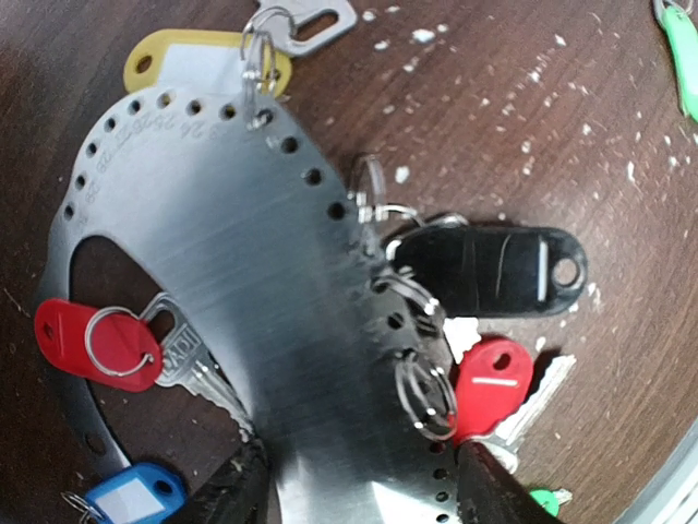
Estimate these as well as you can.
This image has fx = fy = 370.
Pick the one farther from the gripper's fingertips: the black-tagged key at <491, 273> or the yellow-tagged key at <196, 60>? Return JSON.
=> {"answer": "yellow-tagged key"}
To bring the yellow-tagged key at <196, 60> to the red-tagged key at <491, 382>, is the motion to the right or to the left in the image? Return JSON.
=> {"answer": "right"}
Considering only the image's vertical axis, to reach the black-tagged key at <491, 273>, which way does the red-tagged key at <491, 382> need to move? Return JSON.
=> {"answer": "up"}
